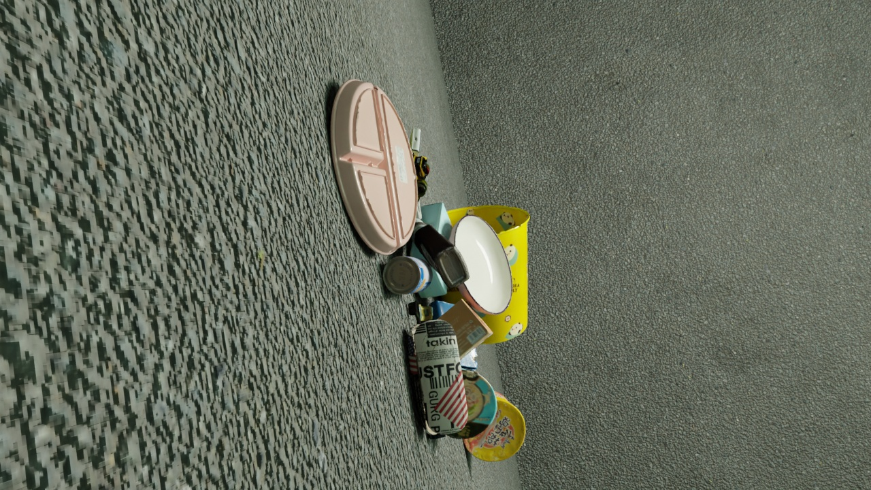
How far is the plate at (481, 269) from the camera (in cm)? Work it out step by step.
Endpoints: (474, 215), (489, 314)
True span ≈ 18.7 cm
Span in pixels = √((489 - 474)² + (314 - 215)²) = 100 px
Focal length ≈ 620 px
Distance from the camera = focal length × true span / span in pixels = 620 × 18.7 / 100 = 115.9 cm
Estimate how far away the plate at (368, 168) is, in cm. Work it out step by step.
Endpoints: (353, 79), (393, 253)
True span ≈ 23.1 cm
Span in pixels = √((393 - 353)² + (253 - 79)²) = 179 px
Distance from the camera = focal length × true span / span in pixels = 620 × 23.1 / 179 = 80.0 cm
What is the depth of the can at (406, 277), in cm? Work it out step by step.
Endpoints: (382, 276), (431, 276)
True span ≈ 7.1 cm
Span in pixels = 431 - 382 = 49 px
Distance from the camera = focal length × true span / span in pixels = 620 × 7.1 / 49 = 89.8 cm
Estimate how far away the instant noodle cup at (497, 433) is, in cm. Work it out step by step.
Endpoints: (516, 406), (480, 459)
True span ≈ 14.0 cm
Span in pixels = √((516 - 480)² + (459 - 406)²) = 64 px
Distance from the camera = focal length × true span / span in pixels = 620 × 14.0 / 64 = 135.6 cm
